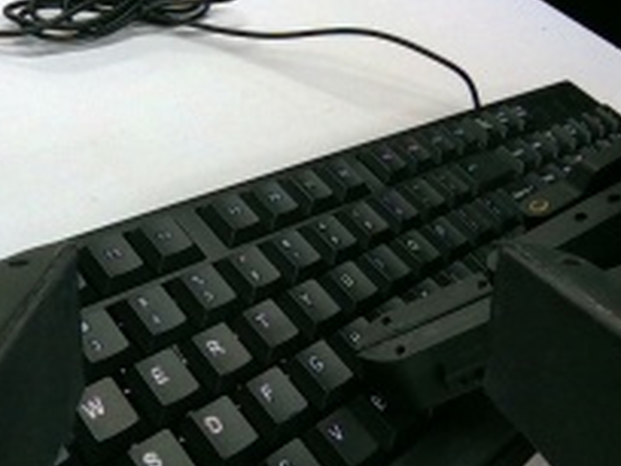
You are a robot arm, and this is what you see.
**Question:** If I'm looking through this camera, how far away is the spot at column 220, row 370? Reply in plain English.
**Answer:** Looking through the camera, the spot at column 220, row 370 is about 0.175 metres away.

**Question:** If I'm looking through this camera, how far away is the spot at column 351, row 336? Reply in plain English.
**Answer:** Looking through the camera, the spot at column 351, row 336 is about 0.202 metres away.

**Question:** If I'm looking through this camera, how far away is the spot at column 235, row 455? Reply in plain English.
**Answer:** Looking through the camera, the spot at column 235, row 455 is about 0.160 metres away.

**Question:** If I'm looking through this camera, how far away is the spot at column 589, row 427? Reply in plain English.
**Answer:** Looking through the camera, the spot at column 589, row 427 is about 0.086 metres away.

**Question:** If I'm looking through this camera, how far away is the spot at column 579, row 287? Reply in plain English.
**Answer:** Looking through the camera, the spot at column 579, row 287 is about 0.090 metres away.

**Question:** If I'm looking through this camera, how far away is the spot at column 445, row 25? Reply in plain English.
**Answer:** Looking through the camera, the spot at column 445, row 25 is about 0.477 metres away.

